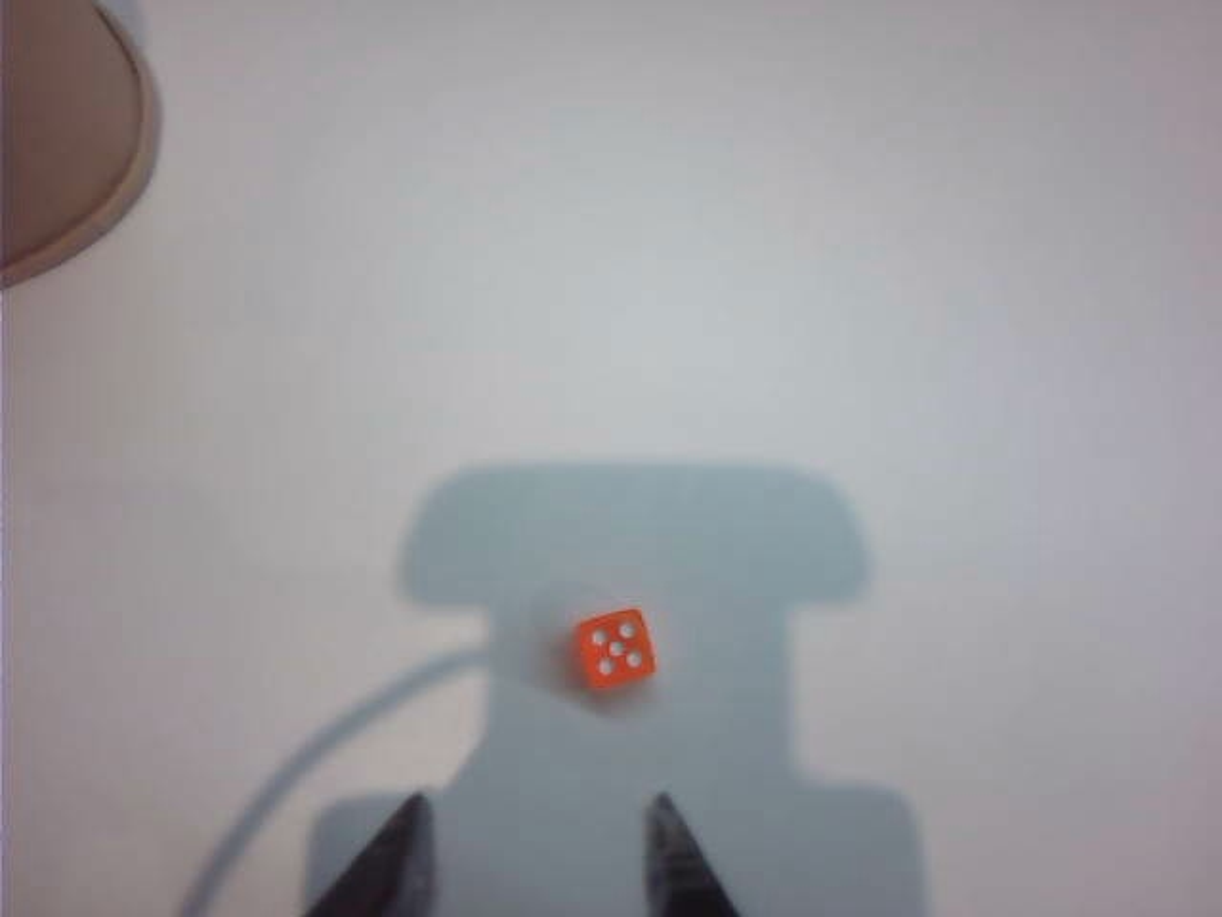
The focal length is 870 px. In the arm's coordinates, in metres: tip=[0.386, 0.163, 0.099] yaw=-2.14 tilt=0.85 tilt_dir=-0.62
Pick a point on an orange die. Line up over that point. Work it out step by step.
Orange die: pixel (615, 652)
Going straight down, the gripper lands at: (553, 766)
Gap right in the image ≈ 0.010 m
Gap up in the image ≈ 0.020 m
Image right, in the arm's axes = (cos(yaw), sin(yaw)) = (cos(-2.14), sin(-2.14)) = (-0.539, -0.842)
Image up, in the arm's axes = (-sin(yaw), cos(yaw)) = (0.842, -0.539)
Move = gap right × image right + gap up × image up = 0.010 × (-0.539, -0.842) + 0.020 × (0.842, -0.539) = (0.011, -0.019) m
Target = tip + move = (0.386, 0.163) + (0.011, -0.019) = (0.397, 0.144) m
Length of the move = √(0.011² + (-0.019)²) = 0.022 m
Already lined up (within 0.02 m)? 0.022 ≥ 0.02, so no
